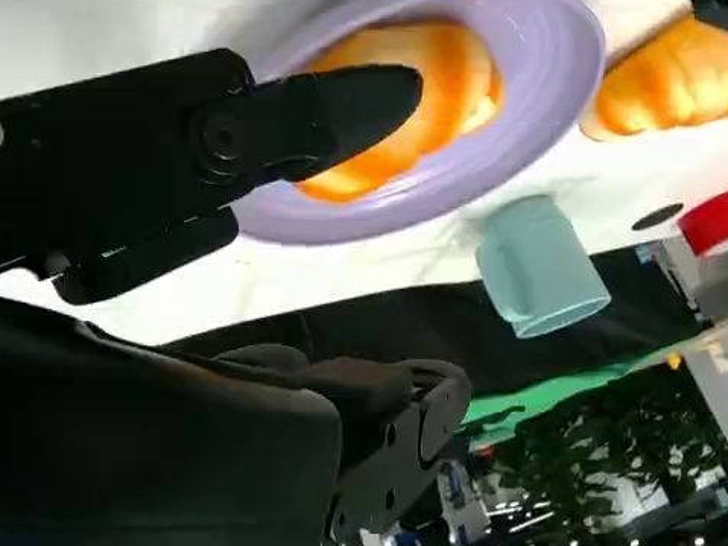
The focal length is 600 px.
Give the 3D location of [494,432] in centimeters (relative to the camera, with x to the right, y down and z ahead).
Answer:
(31.7, 38.9, 145.2)

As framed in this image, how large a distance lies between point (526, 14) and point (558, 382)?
857mm

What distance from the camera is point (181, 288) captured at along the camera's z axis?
16.41 inches

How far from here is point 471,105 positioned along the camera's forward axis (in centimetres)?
24.8

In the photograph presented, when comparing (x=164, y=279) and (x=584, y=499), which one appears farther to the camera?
(x=584, y=499)

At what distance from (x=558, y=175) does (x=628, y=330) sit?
632 mm

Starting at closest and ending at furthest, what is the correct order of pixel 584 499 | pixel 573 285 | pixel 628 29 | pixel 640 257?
1. pixel 628 29
2. pixel 573 285
3. pixel 640 257
4. pixel 584 499

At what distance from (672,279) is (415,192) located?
857 mm

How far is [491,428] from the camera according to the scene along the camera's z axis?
1.382 m

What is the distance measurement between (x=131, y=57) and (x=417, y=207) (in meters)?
0.204

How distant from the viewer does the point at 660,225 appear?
2.275 feet

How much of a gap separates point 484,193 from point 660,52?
0.395 feet

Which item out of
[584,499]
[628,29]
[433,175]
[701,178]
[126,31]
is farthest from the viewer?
[584,499]

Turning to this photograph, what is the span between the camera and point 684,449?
140.93 inches

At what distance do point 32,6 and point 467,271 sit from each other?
48.3 cm

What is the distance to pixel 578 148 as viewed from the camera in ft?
1.398

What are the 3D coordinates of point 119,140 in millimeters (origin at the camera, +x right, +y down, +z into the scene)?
(-31, -17, 75)

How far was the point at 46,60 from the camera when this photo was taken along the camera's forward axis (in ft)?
0.669

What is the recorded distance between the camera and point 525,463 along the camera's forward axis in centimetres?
420.8

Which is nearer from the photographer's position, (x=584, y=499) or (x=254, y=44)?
(x=254, y=44)

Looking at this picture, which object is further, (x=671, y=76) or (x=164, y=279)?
(x=164, y=279)

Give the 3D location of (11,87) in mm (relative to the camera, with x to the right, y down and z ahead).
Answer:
(-126, -66, 209)

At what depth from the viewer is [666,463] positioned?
3.634 meters
